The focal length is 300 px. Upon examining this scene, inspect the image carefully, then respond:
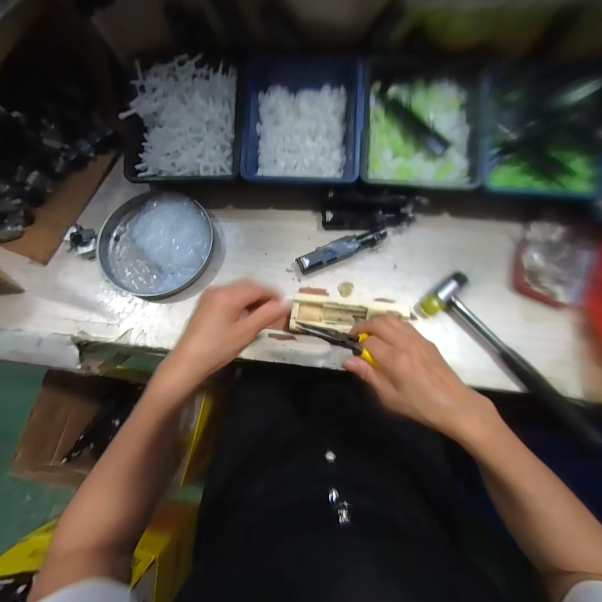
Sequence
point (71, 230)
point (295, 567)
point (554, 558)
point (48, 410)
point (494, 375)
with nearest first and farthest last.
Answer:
point (295, 567) < point (554, 558) < point (494, 375) < point (71, 230) < point (48, 410)

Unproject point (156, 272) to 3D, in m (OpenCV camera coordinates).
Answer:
(-0.188, -0.037, 0.392)

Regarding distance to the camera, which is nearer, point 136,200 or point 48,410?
point 136,200

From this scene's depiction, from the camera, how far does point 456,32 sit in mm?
361

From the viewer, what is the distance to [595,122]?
36.5cm

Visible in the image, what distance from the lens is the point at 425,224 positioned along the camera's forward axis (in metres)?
0.409

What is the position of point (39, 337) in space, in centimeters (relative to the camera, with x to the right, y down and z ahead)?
(-32.5, 4.5, 37.6)

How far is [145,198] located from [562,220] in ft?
1.839

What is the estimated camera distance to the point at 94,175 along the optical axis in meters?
0.445

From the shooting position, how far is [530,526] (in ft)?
0.861

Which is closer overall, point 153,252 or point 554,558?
point 554,558

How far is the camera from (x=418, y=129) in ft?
1.306

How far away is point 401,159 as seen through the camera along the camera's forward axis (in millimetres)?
393

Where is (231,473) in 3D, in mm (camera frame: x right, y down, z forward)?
(-95, 234, 409)

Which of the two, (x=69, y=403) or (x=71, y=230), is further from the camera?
(x=69, y=403)

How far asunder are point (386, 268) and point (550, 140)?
0.844ft

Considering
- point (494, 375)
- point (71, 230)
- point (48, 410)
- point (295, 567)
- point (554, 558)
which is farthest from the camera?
point (48, 410)

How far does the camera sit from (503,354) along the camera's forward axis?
0.350m

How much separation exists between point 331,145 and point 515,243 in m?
0.276

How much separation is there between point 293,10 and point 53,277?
0.445 m

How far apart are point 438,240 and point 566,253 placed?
0.157 m

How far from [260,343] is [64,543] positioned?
0.784 ft

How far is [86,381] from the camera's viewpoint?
0.694 m
